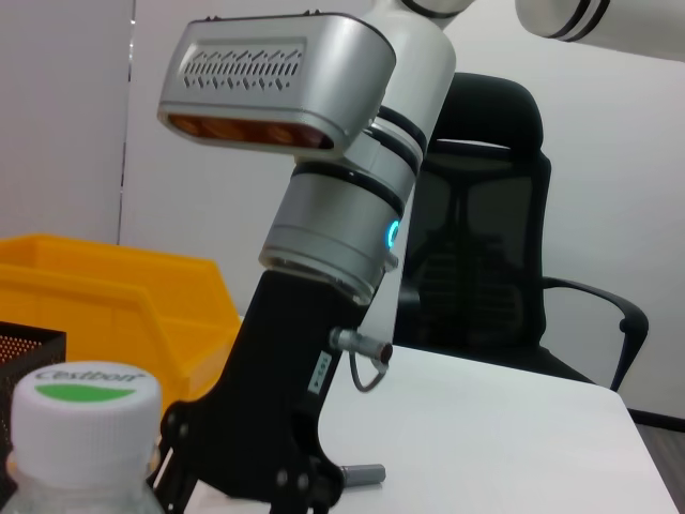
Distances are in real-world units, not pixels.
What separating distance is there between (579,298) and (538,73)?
81.9 centimetres

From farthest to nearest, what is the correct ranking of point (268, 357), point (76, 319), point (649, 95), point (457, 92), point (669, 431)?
point (669, 431) > point (649, 95) > point (457, 92) > point (76, 319) > point (268, 357)

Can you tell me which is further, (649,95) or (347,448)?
(649,95)

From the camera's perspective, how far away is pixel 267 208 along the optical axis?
863 millimetres

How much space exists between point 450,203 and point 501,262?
22.1 centimetres

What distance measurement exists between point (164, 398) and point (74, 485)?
1.236ft

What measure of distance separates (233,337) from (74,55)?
389mm

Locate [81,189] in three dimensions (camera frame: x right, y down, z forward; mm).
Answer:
(-305, -85, 791)

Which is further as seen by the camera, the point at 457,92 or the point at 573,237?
the point at 573,237

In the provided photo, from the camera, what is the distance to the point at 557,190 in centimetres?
229.9

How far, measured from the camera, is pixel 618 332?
241.2 cm

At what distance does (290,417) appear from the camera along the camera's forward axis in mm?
294

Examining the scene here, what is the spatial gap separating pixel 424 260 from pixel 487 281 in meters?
0.186

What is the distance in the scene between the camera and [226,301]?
59.8 cm

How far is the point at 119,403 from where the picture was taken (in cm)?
14.0

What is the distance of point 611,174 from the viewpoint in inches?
89.57

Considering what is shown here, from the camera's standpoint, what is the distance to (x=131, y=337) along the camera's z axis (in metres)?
0.482

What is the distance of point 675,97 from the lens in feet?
7.296

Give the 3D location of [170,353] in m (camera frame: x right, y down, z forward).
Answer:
(-0.120, 0.069, 0.479)

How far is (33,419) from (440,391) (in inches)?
22.80

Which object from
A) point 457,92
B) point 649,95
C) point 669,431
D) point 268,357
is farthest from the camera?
point 669,431

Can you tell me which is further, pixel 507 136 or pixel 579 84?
pixel 579 84

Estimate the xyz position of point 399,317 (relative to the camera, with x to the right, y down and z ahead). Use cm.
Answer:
(14.0, 12.6, 141.5)
